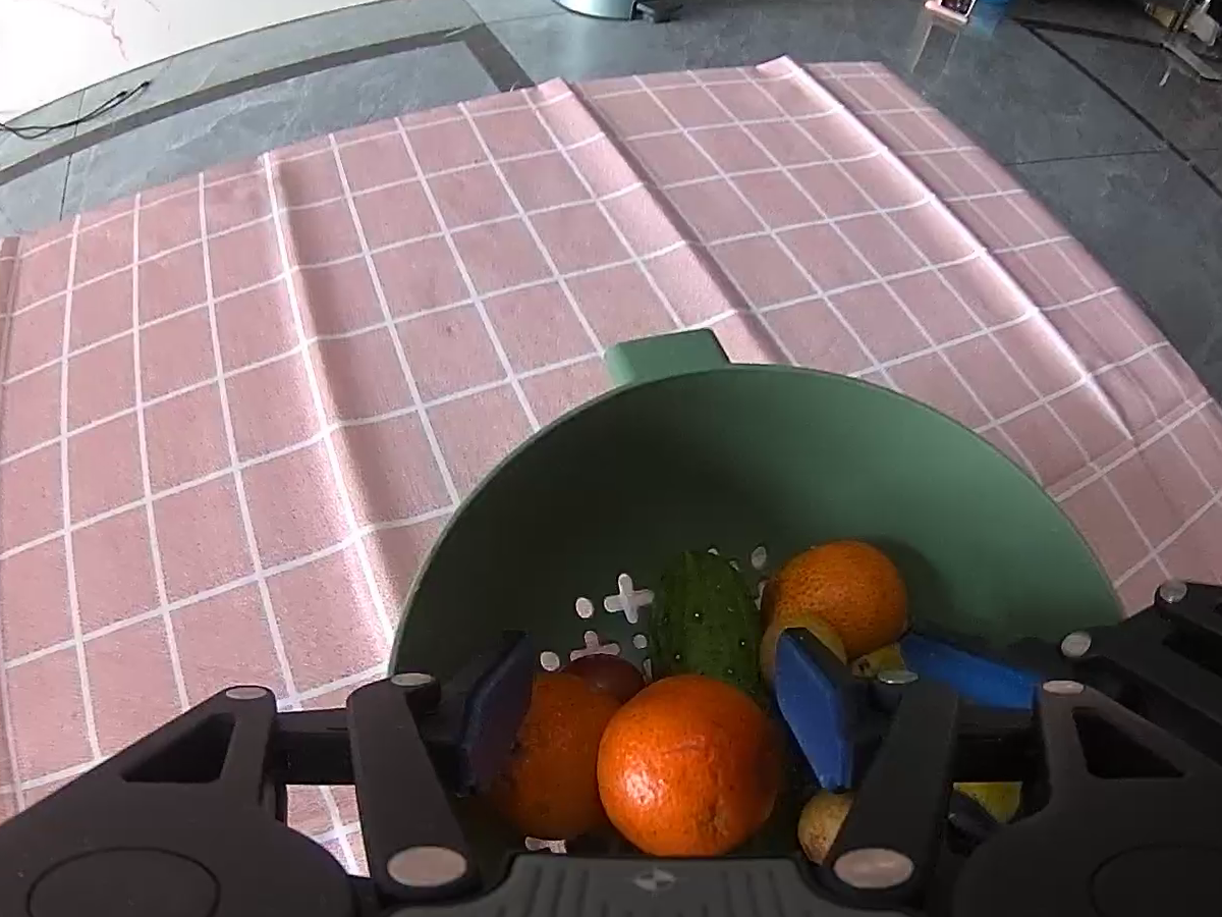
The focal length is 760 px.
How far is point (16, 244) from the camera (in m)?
0.294
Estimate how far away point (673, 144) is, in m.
0.395
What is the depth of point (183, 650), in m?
0.214
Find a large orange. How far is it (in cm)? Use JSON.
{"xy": [690, 753], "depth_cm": 14.3}
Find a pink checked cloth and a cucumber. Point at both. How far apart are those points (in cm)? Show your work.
Pink checked cloth: pixel (159, 453), depth ≈ 25.0 cm
Cucumber: pixel (708, 624), depth ≈ 21.5 cm
Offset across the image ≈ 21.3 cm
Depth offset = 25.0 - 21.5 = 3.5 cm
Total distance = √(offset across the image² + depth offset²) = √(21.3² + 3.5²) = 21.6 cm
